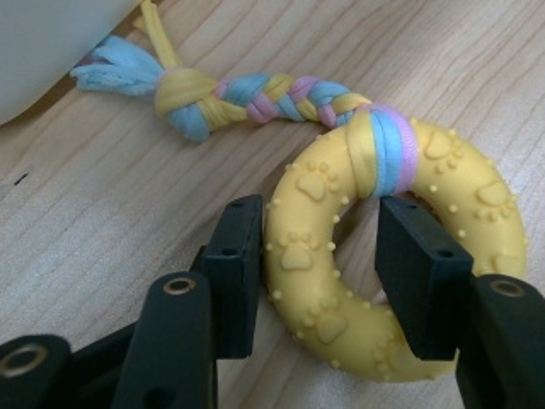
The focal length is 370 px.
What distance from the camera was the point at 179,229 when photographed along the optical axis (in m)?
0.113

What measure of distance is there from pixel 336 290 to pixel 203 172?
5.7cm

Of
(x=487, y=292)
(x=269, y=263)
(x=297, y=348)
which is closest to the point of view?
(x=487, y=292)

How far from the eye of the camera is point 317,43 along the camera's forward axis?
123mm

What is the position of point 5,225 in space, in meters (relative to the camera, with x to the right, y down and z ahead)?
(-0.080, 0.006, 0.114)

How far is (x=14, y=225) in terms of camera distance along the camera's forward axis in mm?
114

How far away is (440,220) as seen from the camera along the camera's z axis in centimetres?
8.9

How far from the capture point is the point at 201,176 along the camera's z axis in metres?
0.116

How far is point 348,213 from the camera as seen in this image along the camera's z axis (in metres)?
0.113

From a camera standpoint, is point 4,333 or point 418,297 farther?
point 4,333

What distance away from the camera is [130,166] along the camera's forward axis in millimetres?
116

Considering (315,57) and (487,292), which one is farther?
(315,57)

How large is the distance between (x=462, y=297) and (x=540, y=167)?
7.6 cm

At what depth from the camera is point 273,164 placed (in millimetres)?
116

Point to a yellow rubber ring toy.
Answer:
(361, 336)

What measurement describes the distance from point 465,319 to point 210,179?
0.259ft

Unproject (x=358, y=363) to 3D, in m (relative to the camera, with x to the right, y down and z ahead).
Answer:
(0.021, 0.038, 0.088)

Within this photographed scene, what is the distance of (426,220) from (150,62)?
0.286 feet
